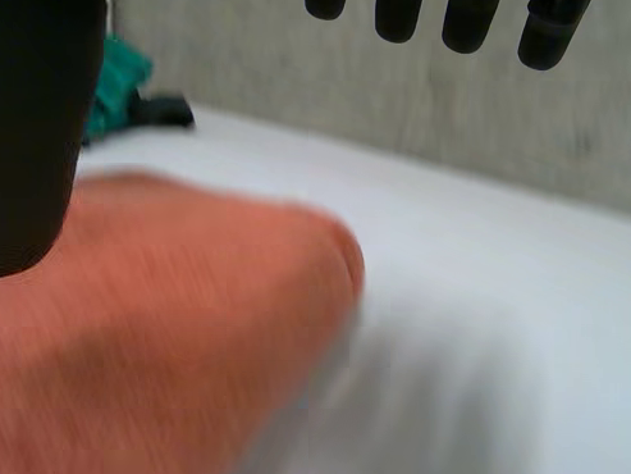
Given pixel x=421, y=163 and pixel x=316, y=179, return the one farther from the camera. Tell me briefly.
That's pixel x=421, y=163.
Taking depth into account, what's the distance between pixel x=438, y=72 and pixel x=179, y=1? (in centimetres) Tell me briefly.
I'd say 44.7 centimeters.
What's the z-distance of pixel x=462, y=191 from the camera? (in centimetres) Tell me briefly.
Pixel x=462, y=191 sits about 58.5 centimeters away.
Give me the depth of pixel x=438, y=72. (in centimetres) Tell me briefly.
I'd estimate 64.1 centimeters.
